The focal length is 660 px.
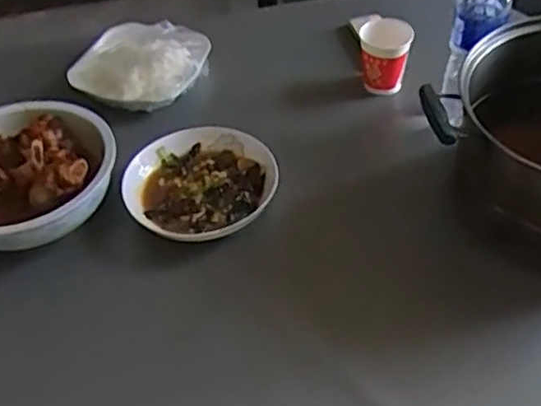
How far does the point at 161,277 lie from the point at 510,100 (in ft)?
1.548

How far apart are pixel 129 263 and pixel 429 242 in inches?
13.50

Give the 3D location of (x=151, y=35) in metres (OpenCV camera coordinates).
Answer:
(-0.173, -0.243, 0.982)

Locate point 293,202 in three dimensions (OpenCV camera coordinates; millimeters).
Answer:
(27, 0, 761)

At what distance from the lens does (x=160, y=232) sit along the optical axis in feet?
2.482

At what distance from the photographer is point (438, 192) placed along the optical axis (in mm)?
777

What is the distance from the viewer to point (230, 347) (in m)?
0.729

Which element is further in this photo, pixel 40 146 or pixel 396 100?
pixel 396 100

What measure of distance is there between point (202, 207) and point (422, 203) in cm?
26.0

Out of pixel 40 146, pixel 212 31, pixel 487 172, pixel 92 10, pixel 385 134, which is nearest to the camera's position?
pixel 487 172

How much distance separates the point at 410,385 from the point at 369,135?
331 mm

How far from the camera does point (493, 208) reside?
72.8 centimetres

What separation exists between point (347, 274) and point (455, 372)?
0.159 meters

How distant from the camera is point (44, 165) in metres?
0.776

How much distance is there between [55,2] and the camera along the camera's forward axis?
2.595 m

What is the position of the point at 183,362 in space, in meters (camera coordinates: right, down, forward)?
(-0.097, 0.179, 0.731)

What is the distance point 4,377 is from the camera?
711mm

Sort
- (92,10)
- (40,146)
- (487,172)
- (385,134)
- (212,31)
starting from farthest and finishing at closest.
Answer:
(92,10), (212,31), (385,134), (40,146), (487,172)

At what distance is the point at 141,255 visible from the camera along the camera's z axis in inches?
29.48

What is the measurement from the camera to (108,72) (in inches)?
38.18

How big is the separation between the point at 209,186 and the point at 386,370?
0.302 metres

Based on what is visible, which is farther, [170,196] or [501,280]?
[170,196]

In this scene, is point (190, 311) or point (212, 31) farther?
point (212, 31)
